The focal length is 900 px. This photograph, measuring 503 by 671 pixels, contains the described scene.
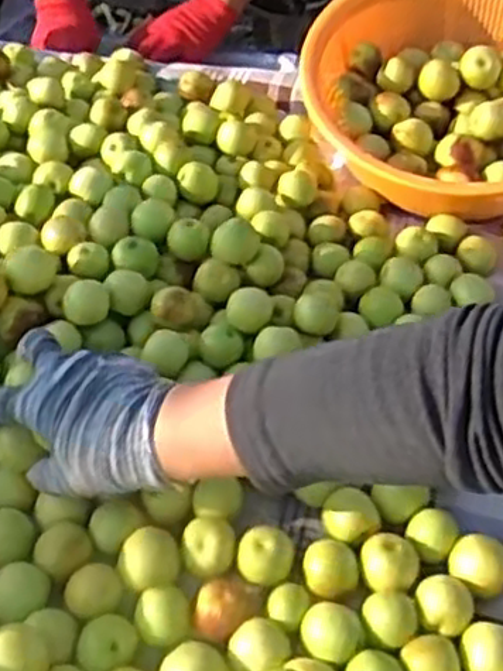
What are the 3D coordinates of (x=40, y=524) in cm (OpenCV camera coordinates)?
(-12.5, 11.1, 55.8)

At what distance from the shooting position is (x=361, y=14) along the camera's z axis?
2.597 feet

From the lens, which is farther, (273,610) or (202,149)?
(202,149)

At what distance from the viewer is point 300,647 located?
0.504m

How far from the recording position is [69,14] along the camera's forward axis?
3.603 ft

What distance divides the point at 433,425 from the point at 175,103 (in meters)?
0.533

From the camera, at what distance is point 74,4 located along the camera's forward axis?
3.588ft

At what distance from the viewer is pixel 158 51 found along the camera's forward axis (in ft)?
3.717

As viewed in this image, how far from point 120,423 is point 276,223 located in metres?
0.253

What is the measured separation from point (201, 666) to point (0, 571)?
0.419 feet

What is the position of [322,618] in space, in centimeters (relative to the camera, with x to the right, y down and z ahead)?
(4.0, 15.3, 50.6)

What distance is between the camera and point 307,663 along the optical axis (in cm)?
48.5

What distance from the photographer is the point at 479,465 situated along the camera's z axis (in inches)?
15.60

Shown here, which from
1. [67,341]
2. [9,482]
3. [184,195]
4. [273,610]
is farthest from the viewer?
[184,195]

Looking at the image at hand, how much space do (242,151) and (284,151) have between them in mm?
39

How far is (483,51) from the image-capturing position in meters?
0.755

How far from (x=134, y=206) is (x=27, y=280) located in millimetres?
107

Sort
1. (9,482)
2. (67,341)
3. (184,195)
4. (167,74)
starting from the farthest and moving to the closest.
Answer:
(167,74)
(184,195)
(67,341)
(9,482)

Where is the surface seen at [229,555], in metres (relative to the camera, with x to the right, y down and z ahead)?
(-0.012, 0.125, 0.532)

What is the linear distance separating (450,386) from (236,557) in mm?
206

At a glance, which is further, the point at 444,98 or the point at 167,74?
the point at 167,74

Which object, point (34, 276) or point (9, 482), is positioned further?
point (34, 276)

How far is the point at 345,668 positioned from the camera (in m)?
0.490
